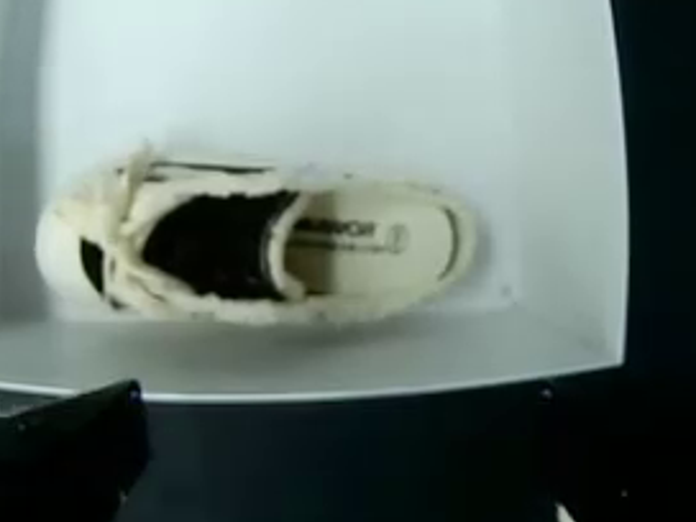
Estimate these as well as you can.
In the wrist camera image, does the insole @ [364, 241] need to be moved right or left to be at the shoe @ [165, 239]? left
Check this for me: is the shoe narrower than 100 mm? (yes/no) yes
